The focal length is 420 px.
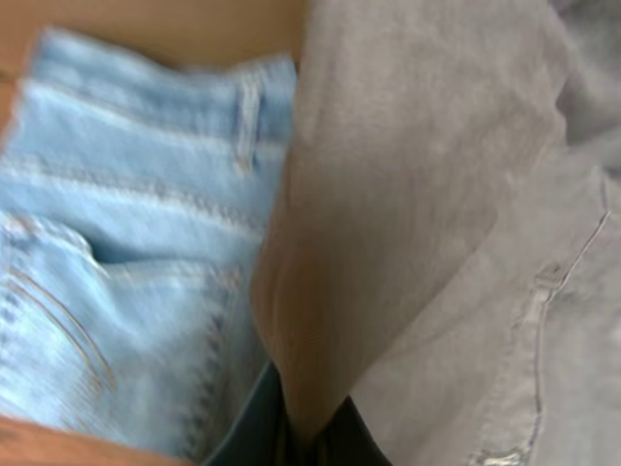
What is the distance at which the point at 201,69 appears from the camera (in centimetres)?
28.4

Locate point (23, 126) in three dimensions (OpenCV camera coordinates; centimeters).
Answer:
(-17.2, -6.4, 24.7)

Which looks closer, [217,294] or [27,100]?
[217,294]

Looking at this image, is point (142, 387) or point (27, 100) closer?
point (142, 387)

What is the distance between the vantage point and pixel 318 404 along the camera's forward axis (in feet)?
0.236

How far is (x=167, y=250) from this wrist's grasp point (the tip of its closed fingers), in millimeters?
160

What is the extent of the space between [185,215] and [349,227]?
0.099 metres

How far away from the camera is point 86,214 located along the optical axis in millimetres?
238

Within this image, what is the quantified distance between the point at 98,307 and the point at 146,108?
12.1 cm

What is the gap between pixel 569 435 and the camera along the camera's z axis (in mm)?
222

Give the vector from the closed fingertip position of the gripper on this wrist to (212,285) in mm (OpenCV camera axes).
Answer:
(-50, -6, 132)

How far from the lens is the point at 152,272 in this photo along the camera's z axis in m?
0.231

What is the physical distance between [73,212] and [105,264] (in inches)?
1.44

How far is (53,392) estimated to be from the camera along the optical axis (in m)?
0.214

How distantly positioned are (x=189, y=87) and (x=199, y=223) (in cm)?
8.9

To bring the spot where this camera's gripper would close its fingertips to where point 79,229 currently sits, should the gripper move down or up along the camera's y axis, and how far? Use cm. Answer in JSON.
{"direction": "up", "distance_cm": 3.6}

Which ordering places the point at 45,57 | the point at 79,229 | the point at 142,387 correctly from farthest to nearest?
the point at 45,57 → the point at 79,229 → the point at 142,387

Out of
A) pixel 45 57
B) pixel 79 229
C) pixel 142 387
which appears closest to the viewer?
pixel 142 387

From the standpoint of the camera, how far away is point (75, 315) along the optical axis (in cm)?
22.5

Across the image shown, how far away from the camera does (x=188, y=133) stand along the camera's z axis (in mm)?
248

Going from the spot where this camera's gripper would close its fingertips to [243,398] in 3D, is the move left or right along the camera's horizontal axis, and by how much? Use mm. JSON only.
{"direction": "left", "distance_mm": 32}

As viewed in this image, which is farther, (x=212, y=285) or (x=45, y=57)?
(x=45, y=57)

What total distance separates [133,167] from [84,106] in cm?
5.2

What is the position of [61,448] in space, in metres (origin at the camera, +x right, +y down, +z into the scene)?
(-0.152, 0.132, 0.251)

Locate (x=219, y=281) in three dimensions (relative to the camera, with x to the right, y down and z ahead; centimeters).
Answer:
(-5.0, 2.6, 22.7)

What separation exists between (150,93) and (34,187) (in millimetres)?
87

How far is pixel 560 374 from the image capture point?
0.229 m
